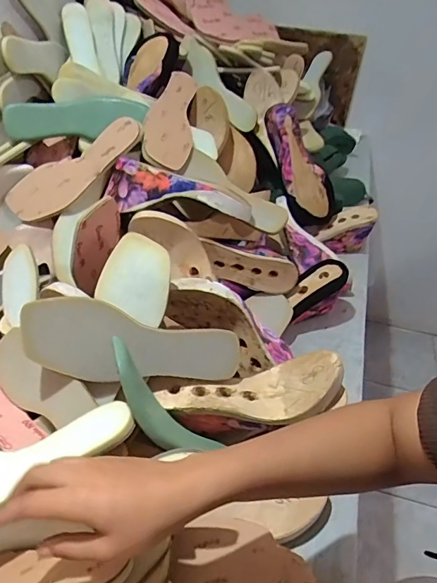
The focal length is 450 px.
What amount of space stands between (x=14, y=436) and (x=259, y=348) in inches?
12.02

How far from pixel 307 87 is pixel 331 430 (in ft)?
3.072

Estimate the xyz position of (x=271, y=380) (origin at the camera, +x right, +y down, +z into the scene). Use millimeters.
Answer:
(66, 111, 565)

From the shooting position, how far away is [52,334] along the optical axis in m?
0.475

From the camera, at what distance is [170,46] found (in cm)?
87.5

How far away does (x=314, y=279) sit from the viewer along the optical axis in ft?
2.392

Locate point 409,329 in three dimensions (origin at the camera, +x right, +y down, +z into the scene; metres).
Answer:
(0.706, 0.142, 1.669)

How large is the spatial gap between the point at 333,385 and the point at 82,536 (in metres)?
0.313

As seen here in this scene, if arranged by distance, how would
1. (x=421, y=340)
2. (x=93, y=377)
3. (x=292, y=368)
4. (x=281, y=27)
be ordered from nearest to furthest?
(x=93, y=377), (x=292, y=368), (x=281, y=27), (x=421, y=340)

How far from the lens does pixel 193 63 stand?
0.911 meters

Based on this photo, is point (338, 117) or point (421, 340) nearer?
point (338, 117)

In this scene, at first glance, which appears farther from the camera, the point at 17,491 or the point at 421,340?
the point at 421,340

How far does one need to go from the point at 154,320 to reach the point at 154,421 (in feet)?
0.405

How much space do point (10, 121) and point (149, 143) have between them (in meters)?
0.225

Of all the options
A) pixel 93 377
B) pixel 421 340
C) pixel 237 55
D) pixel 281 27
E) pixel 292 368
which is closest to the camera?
pixel 93 377

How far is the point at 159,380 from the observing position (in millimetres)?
527

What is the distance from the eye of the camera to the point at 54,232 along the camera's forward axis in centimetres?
72.6

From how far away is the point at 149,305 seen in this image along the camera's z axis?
52.9cm

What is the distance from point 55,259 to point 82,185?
125 millimetres

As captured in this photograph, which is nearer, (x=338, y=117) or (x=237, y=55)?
(x=237, y=55)

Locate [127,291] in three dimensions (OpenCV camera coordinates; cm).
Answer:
(-10.7, 0.0, 53.0)

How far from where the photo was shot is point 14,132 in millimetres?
733

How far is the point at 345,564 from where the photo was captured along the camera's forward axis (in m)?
0.481
